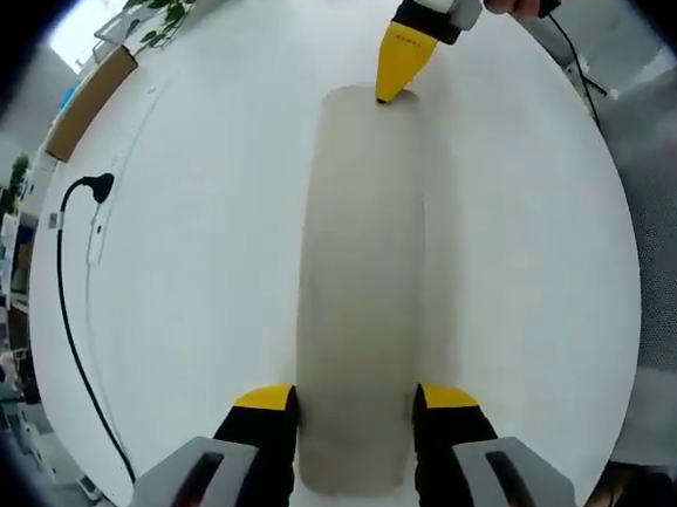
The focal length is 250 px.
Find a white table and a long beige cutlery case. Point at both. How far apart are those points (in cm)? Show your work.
White table: pixel (210, 282), depth: about 14.3 cm
Long beige cutlery case: pixel (360, 282), depth: about 10.6 cm
Difference in the image plane: about 10.1 cm
Depth difference = 14.3 - 10.6 = 3.7 cm
Total distance = sqrt(difference in the image plane^2 + depth difference^2) = sqrt(10.1^2 + 3.7^2) = 10.8 cm
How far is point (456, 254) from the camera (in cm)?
14.3
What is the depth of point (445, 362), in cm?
13.4
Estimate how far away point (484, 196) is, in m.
0.15
